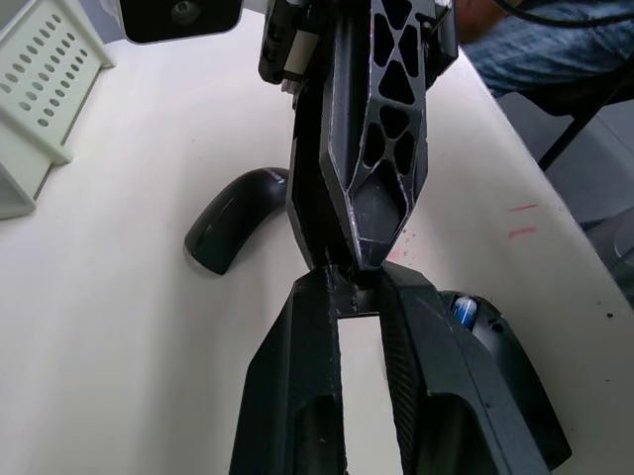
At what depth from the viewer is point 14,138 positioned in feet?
1.202

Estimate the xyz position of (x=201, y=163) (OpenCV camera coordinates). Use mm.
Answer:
(-106, -70, 369)

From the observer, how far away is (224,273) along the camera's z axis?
0.290 meters

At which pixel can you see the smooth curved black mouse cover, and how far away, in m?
[234, 223], 0.292 m

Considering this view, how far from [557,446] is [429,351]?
16.3cm

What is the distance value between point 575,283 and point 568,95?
79.2cm

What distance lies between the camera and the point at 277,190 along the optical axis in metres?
0.301

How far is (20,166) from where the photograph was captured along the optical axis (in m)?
0.369

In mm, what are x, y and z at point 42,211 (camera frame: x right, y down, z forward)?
(-268, -27, 383)

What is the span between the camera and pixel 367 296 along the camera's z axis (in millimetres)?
92

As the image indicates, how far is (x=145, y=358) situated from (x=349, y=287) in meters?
0.219

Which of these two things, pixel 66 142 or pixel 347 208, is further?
pixel 66 142

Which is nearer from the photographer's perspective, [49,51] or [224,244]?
[224,244]

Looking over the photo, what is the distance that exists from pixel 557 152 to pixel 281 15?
100.1 centimetres

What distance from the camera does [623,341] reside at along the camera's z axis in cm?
20.8

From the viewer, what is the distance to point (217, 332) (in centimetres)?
26.2

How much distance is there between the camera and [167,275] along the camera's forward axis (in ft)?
0.982

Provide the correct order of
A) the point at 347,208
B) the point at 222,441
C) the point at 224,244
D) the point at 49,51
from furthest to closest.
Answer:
the point at 49,51 > the point at 224,244 > the point at 222,441 > the point at 347,208
